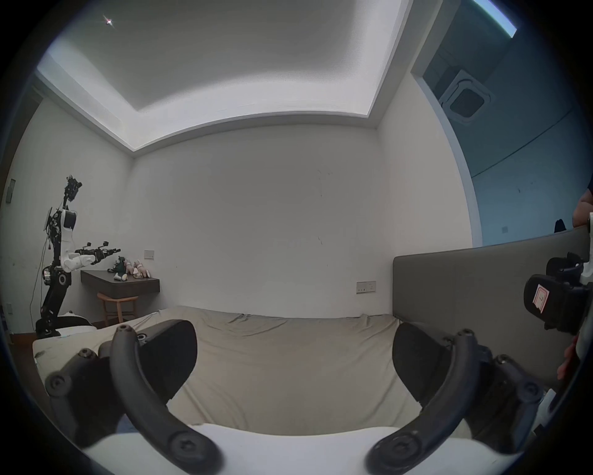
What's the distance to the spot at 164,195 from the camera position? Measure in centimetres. Approx. 155.5 cm
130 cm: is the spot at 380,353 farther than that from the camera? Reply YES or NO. NO
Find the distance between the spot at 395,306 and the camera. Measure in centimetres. Approx. 124.4 cm
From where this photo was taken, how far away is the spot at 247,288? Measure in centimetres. Approx. 141.2 cm
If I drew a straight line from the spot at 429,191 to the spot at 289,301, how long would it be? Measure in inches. Approx. 52.5 in
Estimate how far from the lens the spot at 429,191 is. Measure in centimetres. Approx. 91.8 cm
